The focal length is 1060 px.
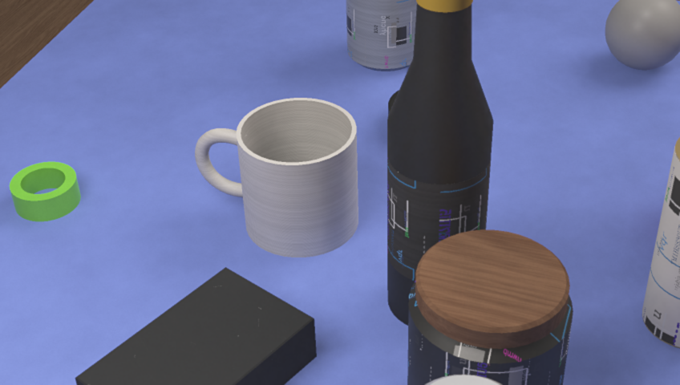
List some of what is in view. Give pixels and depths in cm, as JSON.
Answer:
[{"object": "ball", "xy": [644, 32], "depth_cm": 85.7}, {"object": "jar", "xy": [489, 311], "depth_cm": 53.2}, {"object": "mug", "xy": [292, 191], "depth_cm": 68.4}]

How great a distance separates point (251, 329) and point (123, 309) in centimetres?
11.0

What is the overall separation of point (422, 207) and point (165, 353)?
0.553 ft

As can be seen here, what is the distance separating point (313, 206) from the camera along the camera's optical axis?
69.4cm

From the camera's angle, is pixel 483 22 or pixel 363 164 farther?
pixel 483 22

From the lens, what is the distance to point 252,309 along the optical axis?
2.069 ft

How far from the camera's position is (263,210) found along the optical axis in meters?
0.703

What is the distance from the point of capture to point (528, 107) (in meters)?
0.860

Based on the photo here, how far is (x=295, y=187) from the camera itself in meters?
0.682

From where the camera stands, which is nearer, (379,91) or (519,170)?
(519,170)

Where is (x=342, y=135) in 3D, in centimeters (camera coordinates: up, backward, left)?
(3.9, -73.3, -0.1)

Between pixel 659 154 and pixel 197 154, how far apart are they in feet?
1.143

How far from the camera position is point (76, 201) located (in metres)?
0.769

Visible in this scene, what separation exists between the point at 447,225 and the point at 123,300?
22.5cm

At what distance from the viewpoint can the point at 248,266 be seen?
713 millimetres

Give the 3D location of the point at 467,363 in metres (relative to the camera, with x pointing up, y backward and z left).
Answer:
(-0.087, -0.535, -0.065)

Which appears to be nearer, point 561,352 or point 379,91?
point 561,352

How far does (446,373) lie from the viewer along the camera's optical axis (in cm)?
54.7
